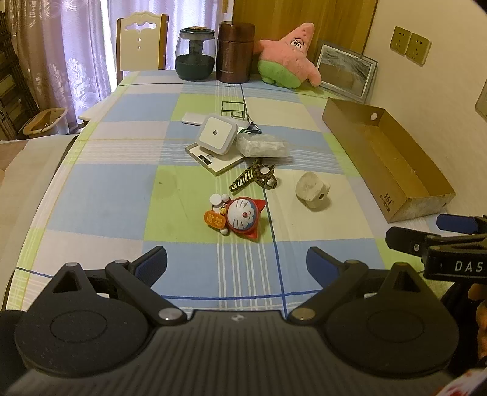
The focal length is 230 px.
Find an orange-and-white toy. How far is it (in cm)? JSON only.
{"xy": [239, 215], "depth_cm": 27.5}
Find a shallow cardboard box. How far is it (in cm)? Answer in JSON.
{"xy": [408, 187], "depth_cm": 40.7}
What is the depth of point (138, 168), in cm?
36.3
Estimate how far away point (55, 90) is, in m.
1.286
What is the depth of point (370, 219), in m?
0.340
